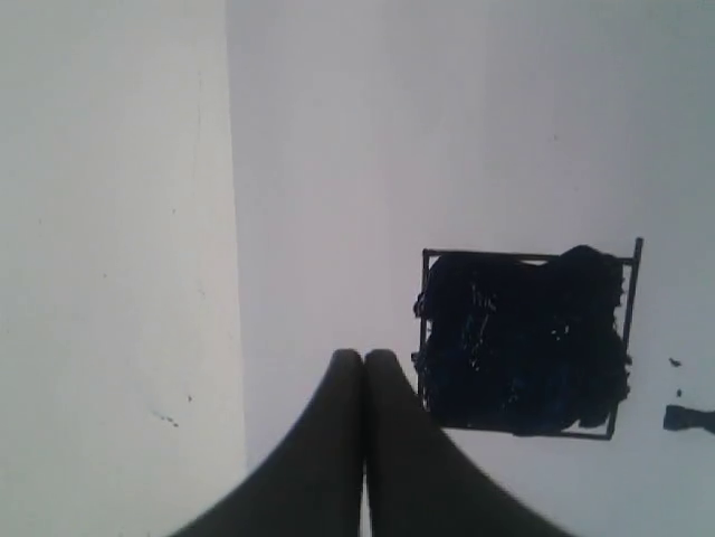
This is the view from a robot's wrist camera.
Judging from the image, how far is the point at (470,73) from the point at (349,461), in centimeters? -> 17.0 centimeters
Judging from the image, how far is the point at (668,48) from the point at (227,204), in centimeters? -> 17.6 centimeters
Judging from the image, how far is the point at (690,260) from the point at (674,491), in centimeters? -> 10.3 centimeters
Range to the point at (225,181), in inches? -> 8.9 inches
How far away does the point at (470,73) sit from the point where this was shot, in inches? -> 8.3 inches
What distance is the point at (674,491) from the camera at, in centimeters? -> 23.9 centimeters
